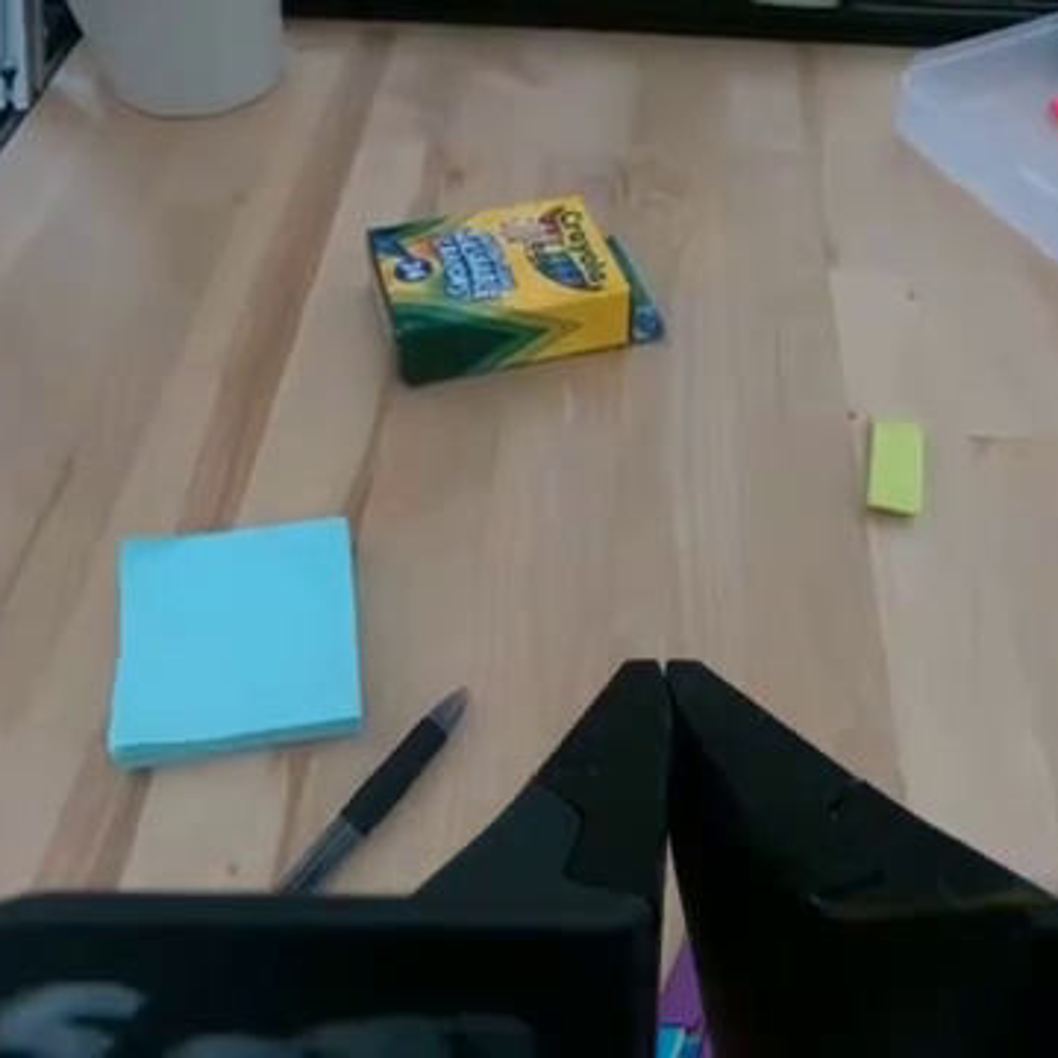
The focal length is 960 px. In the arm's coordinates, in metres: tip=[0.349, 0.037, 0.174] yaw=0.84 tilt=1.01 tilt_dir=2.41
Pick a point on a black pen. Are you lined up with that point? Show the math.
Black pen: at (380, 792)
Spot straight below the gripper: (610, 1019)
Error right in the picture ≈ -0.068 m
Error up in the picture ≈ 0.063 m
Picture right, in the arm's axes = (cos(yaw), sin(yaw)) = (cos(0.84), sin(0.84)) = (0.667, 0.745)
Picture up, in the arm's axes = (-sin(yaw), cos(yaw)) = (-0.745, 0.667)
Move = error right × picture right + error up × picture up = -0.068 × (0.667, 0.745) + 0.063 × (-0.745, 0.667) = (-0.092, -0.009) m
Goal = tip + move = (0.349, 0.037) + (-0.092, -0.009) = (0.257, 0.028) m
Distance to move = √((-0.092)² + (-0.009)²) = 0.092 m
Lined up (within 0.02 m)? 0.092 ≥ 0.02, so no
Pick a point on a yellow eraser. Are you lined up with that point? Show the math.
Yellow eraser: at (897, 445)
Spot straight below the gripper: (610, 1019)
Error right in the picture ≈ 0.118 m
Error up in the picture ≈ 0.202 m
Picture right, in the arm's axes = (cos(yaw), sin(yaw)) = (cos(0.84), sin(0.84)) = (0.667, 0.745)
Picture up, in the arm's axes = (-sin(yaw), cos(yaw)) = (-0.745, 0.667)
Move = error right × picture right + error up × picture up = 0.118 × (0.667, 0.745) + 0.202 × (-0.745, 0.667) = (-0.072, 0.223) m
Goal = tip + move = (0.349, 0.037) + (-0.072, 0.223) = (0.277, 0.260) m
Distance to move = √((-0.072)² + 0.223²) = 0.234 m
Lined up (within 0.02 m)? 0.234 ≥ 0.02, so no
